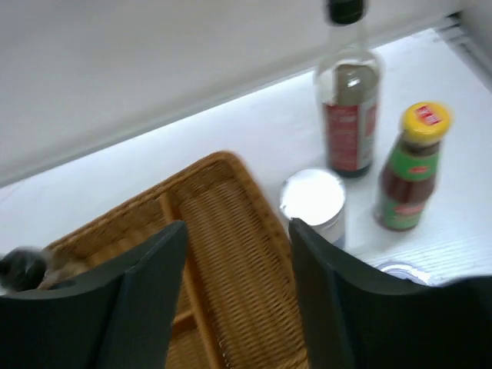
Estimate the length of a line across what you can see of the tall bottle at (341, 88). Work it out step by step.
Actual size ≈ 5.9 cm
Opposite edges: (316, 88), (378, 88)
Size in pixels = 378 - 316 = 62 px
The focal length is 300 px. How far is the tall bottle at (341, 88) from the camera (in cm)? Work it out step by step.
Depth = focal length * actual size / size in pixels = 300 * 5.9 / 62 = 28.5 cm
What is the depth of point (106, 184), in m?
0.56
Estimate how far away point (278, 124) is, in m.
0.51
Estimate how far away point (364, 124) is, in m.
0.32
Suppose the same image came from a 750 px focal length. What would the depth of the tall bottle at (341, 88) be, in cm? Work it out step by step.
Depth = focal length * actual size / size in pixels = 750 * 5.9 / 62 = 71.4 cm
